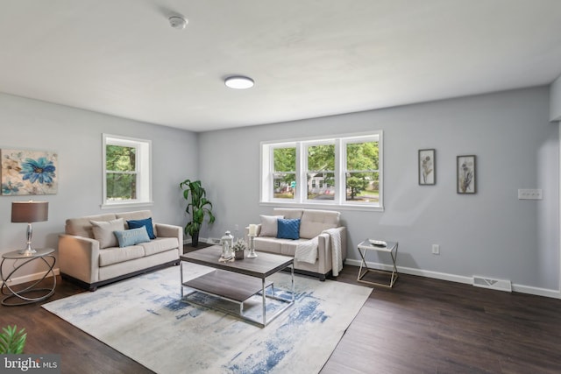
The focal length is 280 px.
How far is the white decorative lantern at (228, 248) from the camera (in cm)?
322.6
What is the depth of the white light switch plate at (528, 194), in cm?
341.0
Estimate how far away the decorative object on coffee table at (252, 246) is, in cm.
331.2
